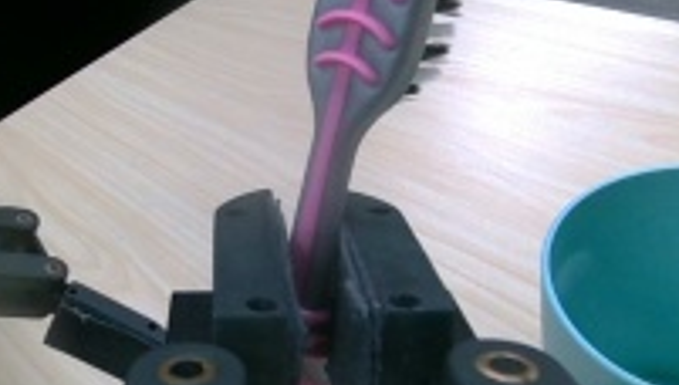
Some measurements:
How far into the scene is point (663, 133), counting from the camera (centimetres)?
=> The distance from the camera to point (663, 133) is 40.6 centimetres.
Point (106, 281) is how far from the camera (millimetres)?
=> The distance between the lens and point (106, 281) is 384 millimetres.
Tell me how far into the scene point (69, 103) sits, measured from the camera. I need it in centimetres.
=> Point (69, 103) lies at roughly 53.9 centimetres from the camera.
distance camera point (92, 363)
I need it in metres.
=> Point (92, 363) appears at a camera distance of 0.228 metres.
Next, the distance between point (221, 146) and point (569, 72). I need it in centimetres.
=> The Euclidean distance from point (221, 146) to point (569, 72) measures 21.4 centimetres.
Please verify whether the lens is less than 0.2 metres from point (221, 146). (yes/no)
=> no
